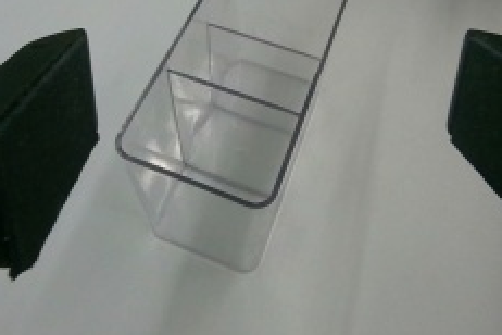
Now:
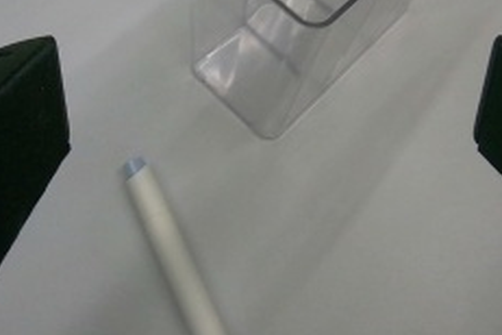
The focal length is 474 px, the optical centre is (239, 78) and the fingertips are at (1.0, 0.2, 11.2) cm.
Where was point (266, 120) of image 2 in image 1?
[242, 255]
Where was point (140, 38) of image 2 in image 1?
[93, 220]
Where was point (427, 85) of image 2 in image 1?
[362, 156]
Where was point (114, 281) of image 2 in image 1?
out of view
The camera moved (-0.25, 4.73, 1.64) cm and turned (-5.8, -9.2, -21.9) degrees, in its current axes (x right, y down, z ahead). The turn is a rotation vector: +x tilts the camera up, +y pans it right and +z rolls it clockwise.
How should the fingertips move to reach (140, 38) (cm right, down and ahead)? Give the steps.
In image 1: (93, 220)
Lens distortion: small
Corrected for the turn = (93, 220) rotated by (5.8, 9.2, 21.9) degrees = (143, 119)
Disparity in y = 119 - 38 = 81 px
Pixels from centre = 119 - 78 = 41 px
Depth = (focal length × move down - pixels from centre × move ahead) / disparity = (474 × 4.73 - 41 × 1.64) / 81 = (2242.02 - 67.24) / 81 = 2174.78 / 81 = 26.8 cm
Right of the camera = (x - centre x) × depth / focal length = (140 - 239) × 26.8 / 474 = -5.6 cm
Down from the camera = (y - centre y) × depth / focal length = (38 - 78) × 26.8 / 474 = -2.3 cm
Offset = (right, down, depth) - fingertips = (-5.6, -2.3, 26.8) - (1.0, 0.2, 11.2) = (-6.6, -2.5, 15.6) cm
Between the fingers? no
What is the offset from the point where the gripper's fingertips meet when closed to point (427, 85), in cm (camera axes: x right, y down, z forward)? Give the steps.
In image 1: (362, 156)
Lens distortion: small
Corrected for the turn = (362, 156) rotated by (5.8, 9.2, 21.9) degrees = (412, 167)
Disparity in y = 167 - 85 = 82 px
Pixels from centre = 167 - 78 = 89 px
Depth = (focal length × move down - pixels from centre × move ahead) / disparity = (474 × 4.73 - 89 × 1.64) / 82 = (2242.02 - 145.96) / 82 = 2096.06 / 82 = 25.6 cm
Right of the camera = (x - centre x) × depth / focal length = (427 - 239) × 25.6 / 474 = 10.2 cm
Down from the camera = (y - centre y) × depth / focal length = (85 - 78) × 25.6 / 474 = 0.4 cm
Offset = (right, down, depth) - fingertips = (10.2, 0.4, 25.6) - (1.0, 0.2, 11.2) = (9.2, 0.2, 14.4) cm
Between the fingers? no
